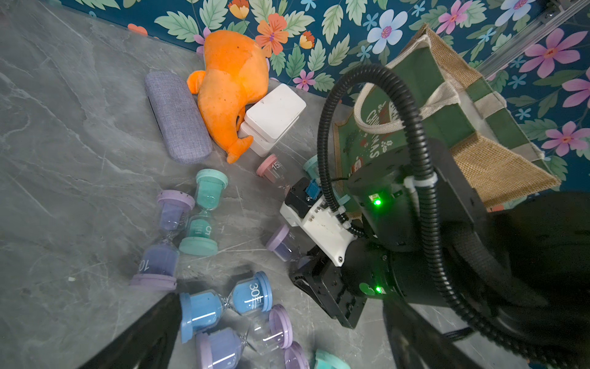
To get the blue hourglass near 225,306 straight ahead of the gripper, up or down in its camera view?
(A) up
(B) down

B

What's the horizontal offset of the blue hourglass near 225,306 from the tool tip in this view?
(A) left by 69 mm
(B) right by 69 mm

A

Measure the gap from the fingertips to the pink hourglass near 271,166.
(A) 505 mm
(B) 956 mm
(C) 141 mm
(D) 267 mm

D

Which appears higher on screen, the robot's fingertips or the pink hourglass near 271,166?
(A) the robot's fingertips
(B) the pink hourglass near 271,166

B

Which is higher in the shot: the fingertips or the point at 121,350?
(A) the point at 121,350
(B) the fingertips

B

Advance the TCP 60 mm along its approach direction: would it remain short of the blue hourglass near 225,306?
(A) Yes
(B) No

A

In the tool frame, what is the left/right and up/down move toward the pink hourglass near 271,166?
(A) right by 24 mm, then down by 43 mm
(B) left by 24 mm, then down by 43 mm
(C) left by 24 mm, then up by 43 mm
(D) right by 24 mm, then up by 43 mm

B

